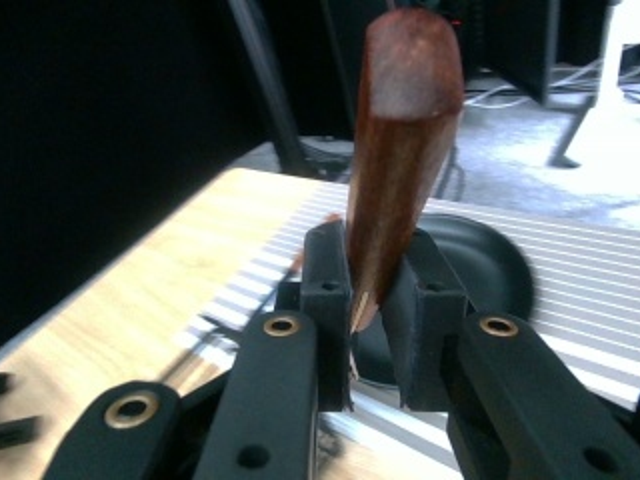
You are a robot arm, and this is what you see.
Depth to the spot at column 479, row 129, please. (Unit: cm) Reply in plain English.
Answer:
The spot at column 479, row 129 sits about 172.8 cm away.
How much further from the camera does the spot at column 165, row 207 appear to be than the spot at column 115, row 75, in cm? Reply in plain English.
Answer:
22.3 cm farther.
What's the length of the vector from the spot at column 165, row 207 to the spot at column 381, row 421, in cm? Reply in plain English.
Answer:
I'd say 116.7 cm.
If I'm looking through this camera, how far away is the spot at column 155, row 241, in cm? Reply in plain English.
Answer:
Roughly 63.5 cm.
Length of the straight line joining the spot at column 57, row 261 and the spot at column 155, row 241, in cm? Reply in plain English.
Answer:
roughly 66.9 cm
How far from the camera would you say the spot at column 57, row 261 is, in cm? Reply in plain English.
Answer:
About 113.0 cm from the camera.
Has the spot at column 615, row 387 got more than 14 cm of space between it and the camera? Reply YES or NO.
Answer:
YES
